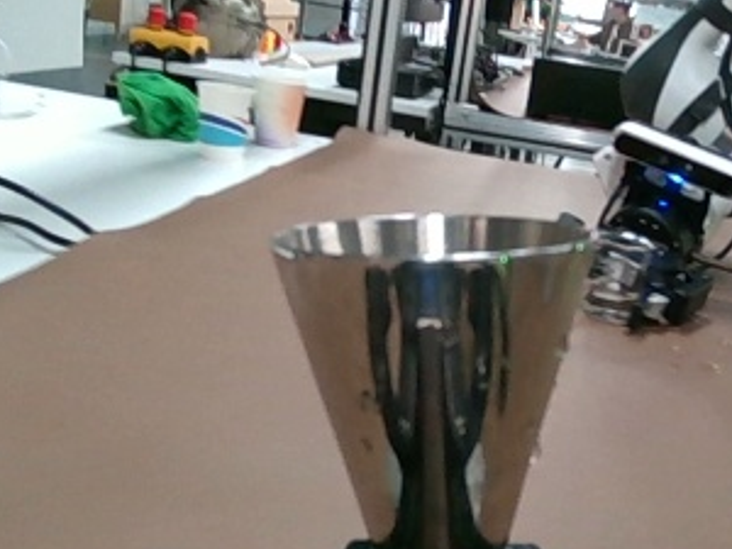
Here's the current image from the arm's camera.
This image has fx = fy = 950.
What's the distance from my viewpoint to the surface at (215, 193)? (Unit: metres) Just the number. 0.939
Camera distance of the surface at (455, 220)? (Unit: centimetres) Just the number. 15.6
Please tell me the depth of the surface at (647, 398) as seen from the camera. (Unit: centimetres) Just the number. 56.8
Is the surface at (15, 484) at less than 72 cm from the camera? yes
